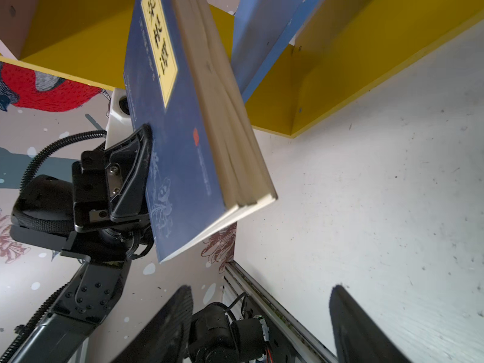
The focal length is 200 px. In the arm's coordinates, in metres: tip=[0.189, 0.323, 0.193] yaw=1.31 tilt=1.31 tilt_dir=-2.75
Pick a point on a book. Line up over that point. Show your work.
Book: pixel (208, 179)
Spot straight below the gripper: (465, 283)
Error right in the picture ≈ 0.009 m (measured parallel to the ground, though from here the point appears left of the landing spot)
Error up in the picture ≈ 0.046 m
Picture right, in the arm's axes = (cos(yaw), sin(yaw)) = (cos(1.31), sin(1.31)) = (0.258, 0.966)
Picture up, in the arm's axes = (-sin(yaw), cos(yaw)) = (-0.966, 0.258)
Move = error right × picture right + error up × picture up = 0.009 × (0.258, 0.966) + 0.046 × (-0.966, 0.258) = (-0.042, 0.021) m
Goal = tip + move = (0.189, 0.323) + (-0.042, 0.021) = (0.147, 0.344) m
Distance to move = √((-0.042)² + 0.021²) = 0.047 m
Lined up to begin with (within 0.02 m)? 0.047 ≥ 0.02, so no
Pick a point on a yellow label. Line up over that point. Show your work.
Yellow label: pixel (158, 33)
Spot straight below the gripper: (465, 283)
Error right in the picture ≈ -0.005 m
Error up in the picture ≈ 0.138 m
Picture right, in the arm's axes = (cos(yaw), sin(yaw)) = (cos(1.31), sin(1.31)) = (0.258, 0.966)
Picture up, in the arm's axes = (-sin(yaw), cos(yaw)) = (-0.966, 0.258)
Move = error right × picture right + error up × picture up = -0.005 × (0.258, 0.966) + 0.138 × (-0.966, 0.258) = (-0.135, 0.031) m
Goal = tip + move = (0.189, 0.323) + (-0.135, 0.031) = (0.054, 0.354) m
Distance to move = √((-0.135)² + 0.031²) = 0.139 m
Lined up to begin with (within 0.02 m)? 0.139 ≥ 0.02, so no
